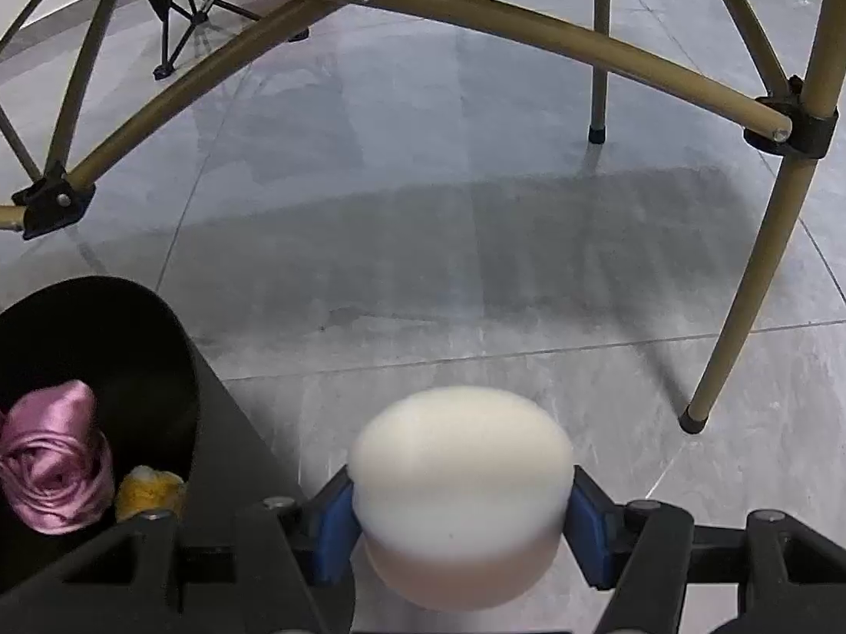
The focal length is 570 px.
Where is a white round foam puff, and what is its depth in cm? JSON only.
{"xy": [462, 481], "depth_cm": 11.8}
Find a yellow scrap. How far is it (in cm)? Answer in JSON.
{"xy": [151, 493], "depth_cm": 35.4}
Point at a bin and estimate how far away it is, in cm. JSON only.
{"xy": [101, 343], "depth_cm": 29.1}
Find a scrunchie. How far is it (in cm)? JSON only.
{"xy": [51, 466], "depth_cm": 17.0}
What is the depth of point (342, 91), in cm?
84.3
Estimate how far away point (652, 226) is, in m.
0.618
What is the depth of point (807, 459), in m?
0.444
